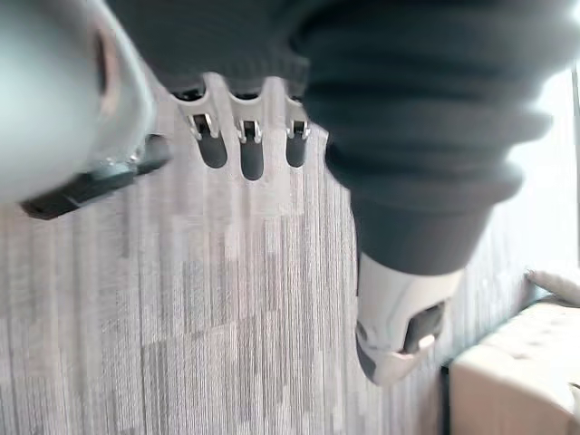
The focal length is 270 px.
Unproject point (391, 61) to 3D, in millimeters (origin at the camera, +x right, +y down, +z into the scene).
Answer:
(17, -30, 50)

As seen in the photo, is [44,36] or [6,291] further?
[6,291]

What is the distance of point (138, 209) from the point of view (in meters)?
0.55

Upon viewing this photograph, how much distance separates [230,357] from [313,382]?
0.28 meters

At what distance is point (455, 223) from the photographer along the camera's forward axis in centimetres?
6.7

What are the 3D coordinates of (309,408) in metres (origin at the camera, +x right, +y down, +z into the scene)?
(0.034, 0.529, 0.794)

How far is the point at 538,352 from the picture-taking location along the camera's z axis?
1.28 meters

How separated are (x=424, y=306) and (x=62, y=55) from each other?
6.80 inches

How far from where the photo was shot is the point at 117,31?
160mm

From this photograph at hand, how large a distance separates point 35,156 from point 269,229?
0.59 m

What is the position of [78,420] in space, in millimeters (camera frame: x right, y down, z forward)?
(-404, 359, 501)

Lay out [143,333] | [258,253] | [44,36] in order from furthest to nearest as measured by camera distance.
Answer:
[258,253], [143,333], [44,36]

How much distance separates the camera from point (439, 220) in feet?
0.22

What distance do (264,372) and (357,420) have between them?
41.2 cm

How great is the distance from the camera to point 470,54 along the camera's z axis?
0.05 metres

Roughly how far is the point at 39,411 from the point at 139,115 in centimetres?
57.2

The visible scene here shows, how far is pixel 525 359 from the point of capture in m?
1.22

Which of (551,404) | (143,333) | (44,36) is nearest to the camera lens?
(44,36)

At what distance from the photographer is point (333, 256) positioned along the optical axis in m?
0.83

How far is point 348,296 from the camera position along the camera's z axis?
2.840ft

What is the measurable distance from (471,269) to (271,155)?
1.15m

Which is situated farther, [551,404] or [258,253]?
[551,404]
